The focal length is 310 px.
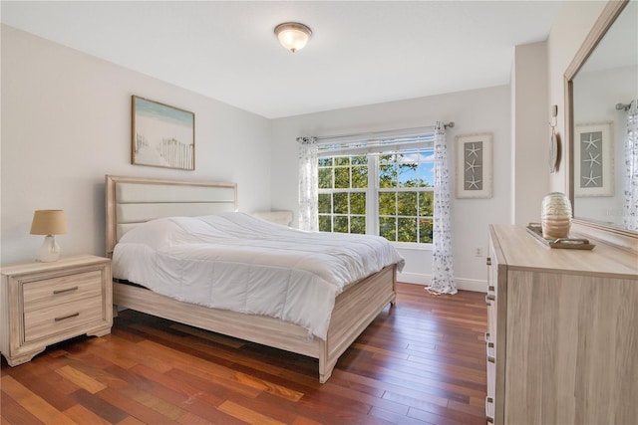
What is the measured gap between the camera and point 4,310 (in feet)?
6.91

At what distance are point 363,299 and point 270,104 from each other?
3067 mm

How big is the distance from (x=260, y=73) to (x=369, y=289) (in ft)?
8.03

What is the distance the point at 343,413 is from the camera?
1.65m

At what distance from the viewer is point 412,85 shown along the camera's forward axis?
364 centimetres

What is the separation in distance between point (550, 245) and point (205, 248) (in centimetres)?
226

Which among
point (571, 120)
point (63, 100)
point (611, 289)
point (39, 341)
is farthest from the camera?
point (63, 100)

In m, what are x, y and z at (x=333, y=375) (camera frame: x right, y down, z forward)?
(0.09, 1.06, 2.01)

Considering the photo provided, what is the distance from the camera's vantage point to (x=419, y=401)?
175 centimetres

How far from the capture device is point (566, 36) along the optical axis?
202 centimetres

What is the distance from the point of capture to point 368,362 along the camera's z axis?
217 cm

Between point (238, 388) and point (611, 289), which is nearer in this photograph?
point (611, 289)

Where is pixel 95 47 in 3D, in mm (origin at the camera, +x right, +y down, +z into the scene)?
(-1949, -1441, 2713)

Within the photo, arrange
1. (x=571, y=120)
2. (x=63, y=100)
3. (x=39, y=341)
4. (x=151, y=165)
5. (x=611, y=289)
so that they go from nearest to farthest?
(x=611, y=289) → (x=571, y=120) → (x=39, y=341) → (x=63, y=100) → (x=151, y=165)

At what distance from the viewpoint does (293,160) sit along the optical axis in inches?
198

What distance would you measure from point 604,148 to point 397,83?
8.37 feet

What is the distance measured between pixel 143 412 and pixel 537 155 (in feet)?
11.2

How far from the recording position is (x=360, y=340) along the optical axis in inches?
99.5

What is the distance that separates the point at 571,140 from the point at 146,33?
122 inches

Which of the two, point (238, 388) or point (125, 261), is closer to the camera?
point (238, 388)

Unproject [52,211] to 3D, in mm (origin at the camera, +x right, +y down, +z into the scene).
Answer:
(-2027, -8, 2367)

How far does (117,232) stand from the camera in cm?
296

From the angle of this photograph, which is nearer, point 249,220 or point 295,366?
point 295,366
